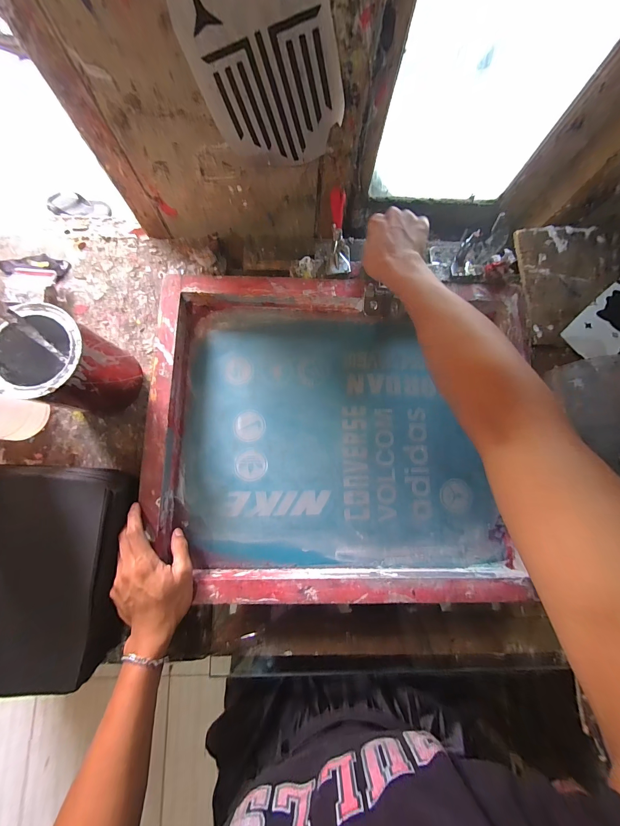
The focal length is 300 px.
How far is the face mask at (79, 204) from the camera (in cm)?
122.1
